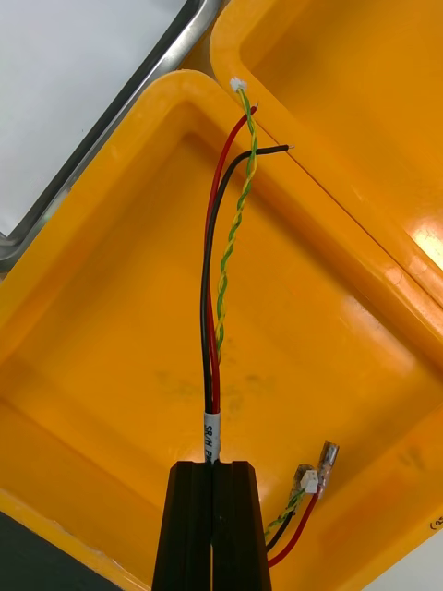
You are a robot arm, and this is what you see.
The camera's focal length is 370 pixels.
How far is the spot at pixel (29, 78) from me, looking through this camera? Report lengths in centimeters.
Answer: The spot at pixel (29, 78) has a depth from the camera of 24.3 centimeters.
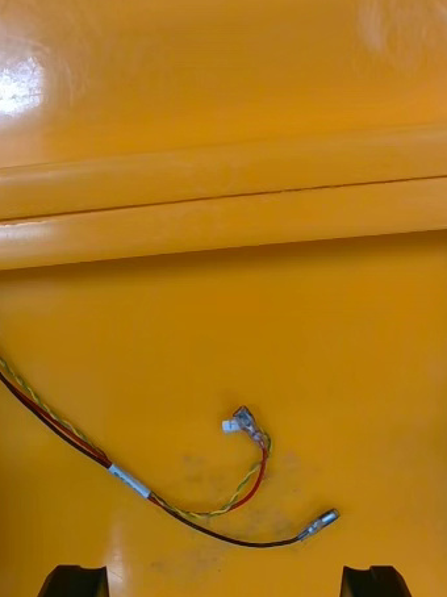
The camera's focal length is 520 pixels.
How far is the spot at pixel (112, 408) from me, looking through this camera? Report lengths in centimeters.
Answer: The spot at pixel (112, 408) has a depth from the camera of 24.2 centimeters.
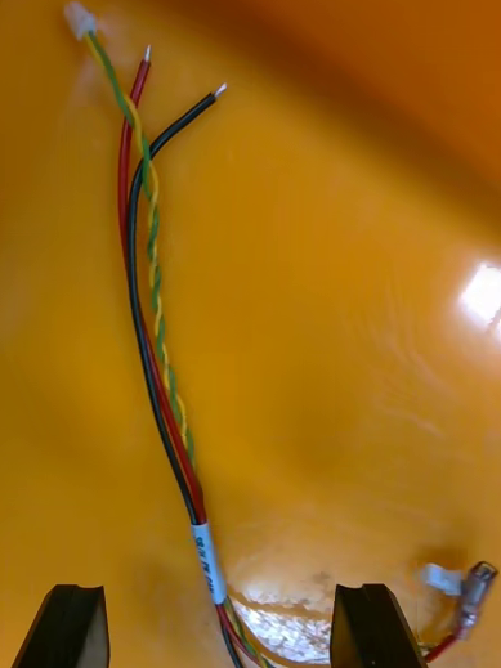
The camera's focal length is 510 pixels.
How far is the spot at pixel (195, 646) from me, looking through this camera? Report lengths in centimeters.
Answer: The spot at pixel (195, 646) has a depth from the camera of 13.2 centimeters.
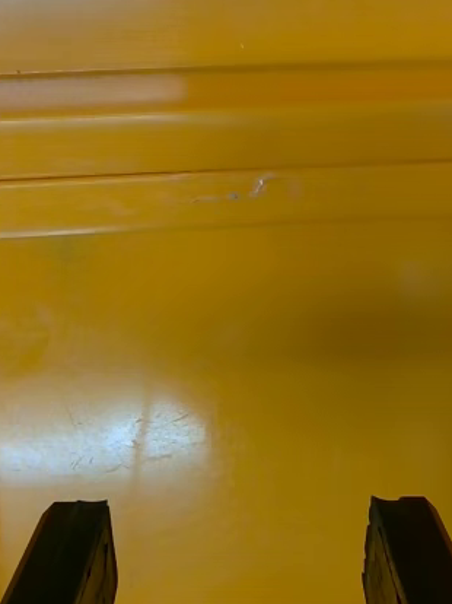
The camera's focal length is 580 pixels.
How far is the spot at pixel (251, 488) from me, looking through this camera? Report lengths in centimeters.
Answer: The spot at pixel (251, 488) has a depth from the camera of 26.9 centimeters.
